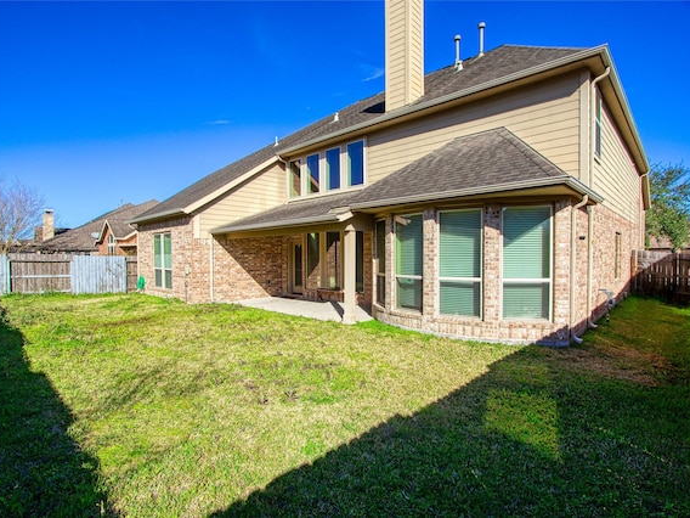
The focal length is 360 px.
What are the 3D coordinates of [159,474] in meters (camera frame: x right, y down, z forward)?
(-1.56, 1.81, 2.99)

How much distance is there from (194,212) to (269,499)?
11.4 metres

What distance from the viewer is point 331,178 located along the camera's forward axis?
41.2ft

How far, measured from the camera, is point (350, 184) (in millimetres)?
11921

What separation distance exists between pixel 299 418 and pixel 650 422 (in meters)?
3.82

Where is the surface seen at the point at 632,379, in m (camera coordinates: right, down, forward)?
(4.14, 1.75, 5.41)

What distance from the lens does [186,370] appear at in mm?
5642

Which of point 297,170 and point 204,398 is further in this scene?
point 297,170

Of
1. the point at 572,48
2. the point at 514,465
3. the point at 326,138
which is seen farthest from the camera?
the point at 326,138

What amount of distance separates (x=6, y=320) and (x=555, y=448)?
40.6ft

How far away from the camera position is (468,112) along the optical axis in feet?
30.0

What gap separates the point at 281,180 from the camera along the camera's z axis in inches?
568

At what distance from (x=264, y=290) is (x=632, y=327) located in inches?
448

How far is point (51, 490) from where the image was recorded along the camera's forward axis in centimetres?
275

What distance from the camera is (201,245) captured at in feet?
41.7

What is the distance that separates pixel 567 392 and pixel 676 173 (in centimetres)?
2996

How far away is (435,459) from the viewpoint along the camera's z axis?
3280 millimetres

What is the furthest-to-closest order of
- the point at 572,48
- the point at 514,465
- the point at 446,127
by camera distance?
1. the point at 446,127
2. the point at 572,48
3. the point at 514,465

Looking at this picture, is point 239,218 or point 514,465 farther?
point 239,218

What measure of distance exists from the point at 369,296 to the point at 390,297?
2.89 m

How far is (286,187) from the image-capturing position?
14372 mm

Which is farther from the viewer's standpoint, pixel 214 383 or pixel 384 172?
pixel 384 172

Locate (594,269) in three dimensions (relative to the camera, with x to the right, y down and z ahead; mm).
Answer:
(5703, 235, 8531)
